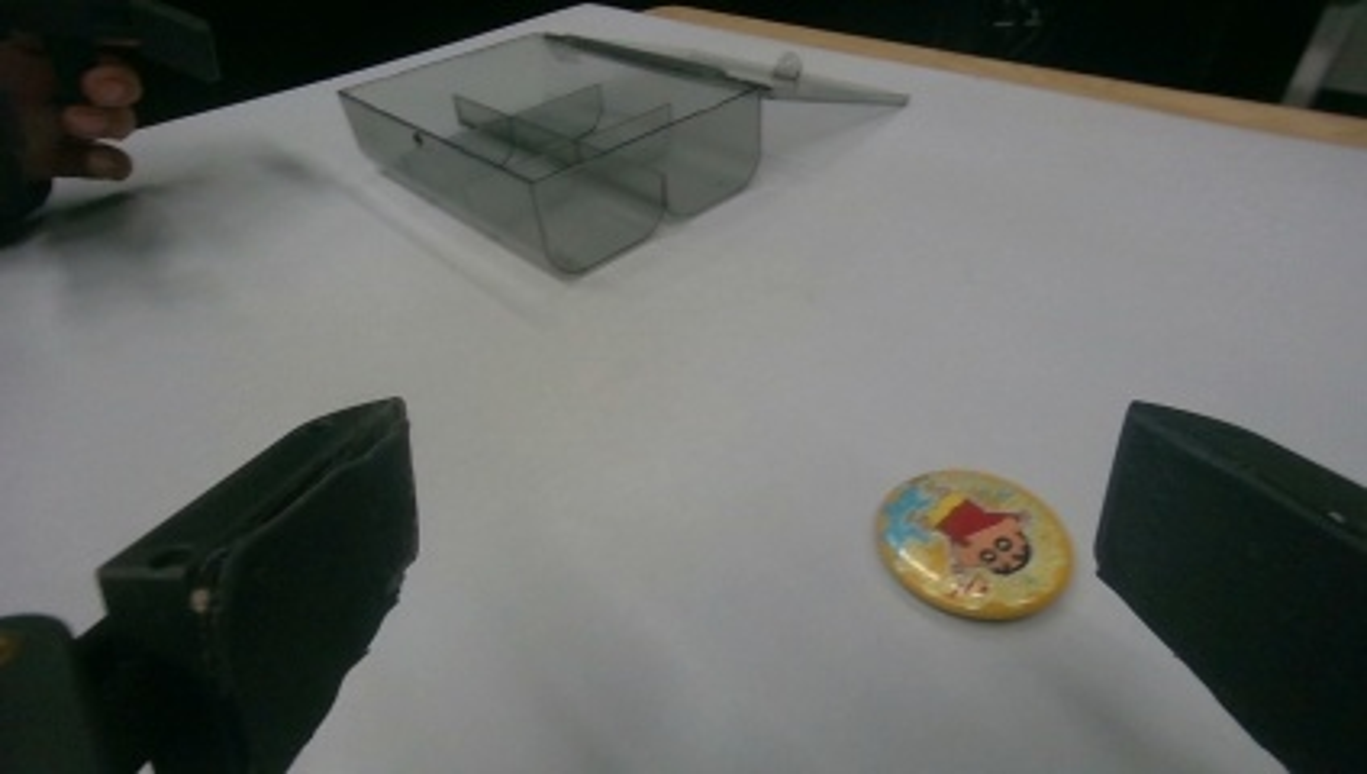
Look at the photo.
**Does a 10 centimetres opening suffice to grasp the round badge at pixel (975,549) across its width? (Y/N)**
Y

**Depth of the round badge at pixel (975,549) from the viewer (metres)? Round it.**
0.17 metres or so.

